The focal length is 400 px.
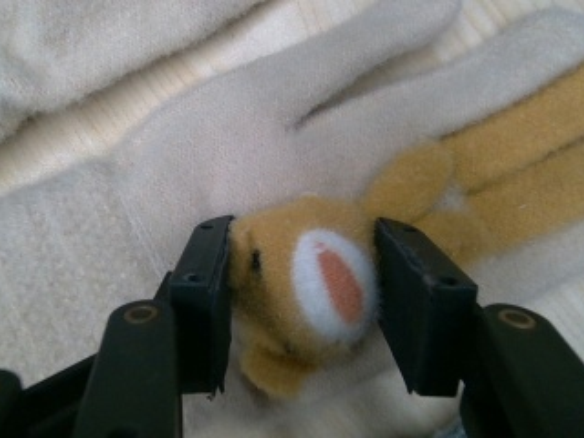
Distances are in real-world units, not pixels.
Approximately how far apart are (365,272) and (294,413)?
53 millimetres

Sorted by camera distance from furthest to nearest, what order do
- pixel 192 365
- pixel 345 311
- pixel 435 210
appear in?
1. pixel 435 210
2. pixel 345 311
3. pixel 192 365

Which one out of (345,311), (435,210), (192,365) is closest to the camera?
(192,365)

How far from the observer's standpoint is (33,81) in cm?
10.1

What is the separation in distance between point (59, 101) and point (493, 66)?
12.4 centimetres

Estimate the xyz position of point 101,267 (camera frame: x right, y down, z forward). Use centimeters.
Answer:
(-4.9, 1.2, 9.9)

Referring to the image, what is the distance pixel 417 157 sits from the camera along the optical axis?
0.357 ft

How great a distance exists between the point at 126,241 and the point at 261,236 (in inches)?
1.68

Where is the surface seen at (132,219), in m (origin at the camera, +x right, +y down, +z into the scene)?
(-0.042, 0.000, 0.102)

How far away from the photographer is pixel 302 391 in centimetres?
10.4

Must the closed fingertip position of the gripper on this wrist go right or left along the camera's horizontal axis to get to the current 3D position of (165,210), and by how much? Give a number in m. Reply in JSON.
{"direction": "left", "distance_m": 0.035}

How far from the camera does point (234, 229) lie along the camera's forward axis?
84 mm

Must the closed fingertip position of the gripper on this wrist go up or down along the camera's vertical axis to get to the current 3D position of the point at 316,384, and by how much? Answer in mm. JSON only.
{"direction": "down", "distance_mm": 37}

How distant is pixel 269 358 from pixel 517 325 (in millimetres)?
56

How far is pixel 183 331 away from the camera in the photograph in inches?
2.61

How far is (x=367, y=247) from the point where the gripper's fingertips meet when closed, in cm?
3.1

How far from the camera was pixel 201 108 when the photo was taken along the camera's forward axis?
112mm

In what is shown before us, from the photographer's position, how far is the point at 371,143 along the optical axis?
0.114 meters

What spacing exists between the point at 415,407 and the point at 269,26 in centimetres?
12.2

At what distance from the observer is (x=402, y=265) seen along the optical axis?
7.7 centimetres

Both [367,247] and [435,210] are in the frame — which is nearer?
[367,247]

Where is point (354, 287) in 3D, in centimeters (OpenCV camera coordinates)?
(1.2, 1.4, 8.0)

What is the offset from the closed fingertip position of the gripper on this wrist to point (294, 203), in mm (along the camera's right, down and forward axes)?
(0, -10, -28)

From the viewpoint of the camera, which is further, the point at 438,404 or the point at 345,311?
the point at 438,404

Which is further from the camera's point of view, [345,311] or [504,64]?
[504,64]

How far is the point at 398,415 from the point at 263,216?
0.072 m

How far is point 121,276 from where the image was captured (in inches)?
3.88
